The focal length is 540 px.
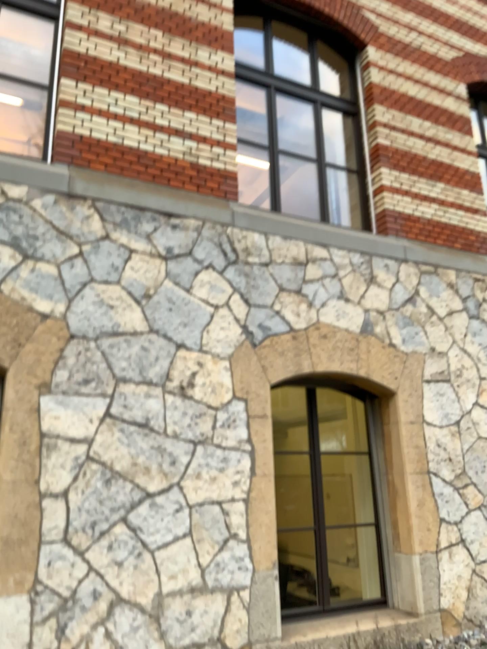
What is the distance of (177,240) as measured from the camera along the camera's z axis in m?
4.34

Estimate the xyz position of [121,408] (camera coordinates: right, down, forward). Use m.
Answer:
(-0.84, 0.63, 3.79)

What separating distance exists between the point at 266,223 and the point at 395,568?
126 inches

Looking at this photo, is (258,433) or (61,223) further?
(258,433)

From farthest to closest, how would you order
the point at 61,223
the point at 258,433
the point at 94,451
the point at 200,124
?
the point at 200,124 → the point at 258,433 → the point at 61,223 → the point at 94,451

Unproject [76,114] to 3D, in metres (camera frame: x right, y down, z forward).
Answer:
(-1.36, -1.67, 4.44)

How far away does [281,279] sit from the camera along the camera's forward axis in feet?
15.5

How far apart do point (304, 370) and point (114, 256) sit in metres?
1.81

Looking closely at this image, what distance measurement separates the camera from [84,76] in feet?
14.8

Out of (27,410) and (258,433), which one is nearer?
(27,410)

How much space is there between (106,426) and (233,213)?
210 cm

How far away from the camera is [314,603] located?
4594 mm

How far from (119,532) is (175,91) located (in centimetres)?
368

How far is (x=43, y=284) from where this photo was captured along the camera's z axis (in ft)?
12.4

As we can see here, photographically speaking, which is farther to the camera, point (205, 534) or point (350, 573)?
point (350, 573)

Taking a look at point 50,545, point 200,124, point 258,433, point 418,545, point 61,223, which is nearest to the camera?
point 50,545

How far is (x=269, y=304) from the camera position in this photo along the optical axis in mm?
4594

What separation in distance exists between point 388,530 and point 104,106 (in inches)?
174

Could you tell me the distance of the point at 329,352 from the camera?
4.73m

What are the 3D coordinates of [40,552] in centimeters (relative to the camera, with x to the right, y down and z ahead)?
(-124, 145, 333)

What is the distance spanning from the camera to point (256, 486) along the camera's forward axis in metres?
4.08

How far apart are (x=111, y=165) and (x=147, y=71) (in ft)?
3.44

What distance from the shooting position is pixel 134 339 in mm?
3969
